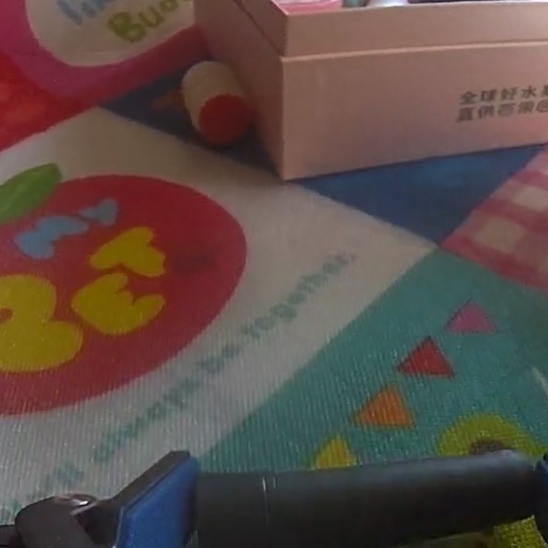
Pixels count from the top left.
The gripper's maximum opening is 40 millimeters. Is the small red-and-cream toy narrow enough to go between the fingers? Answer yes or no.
Yes
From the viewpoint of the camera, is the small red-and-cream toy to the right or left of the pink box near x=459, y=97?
Left
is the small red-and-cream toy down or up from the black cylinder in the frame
Up
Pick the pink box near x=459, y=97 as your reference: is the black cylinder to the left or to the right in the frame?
Left
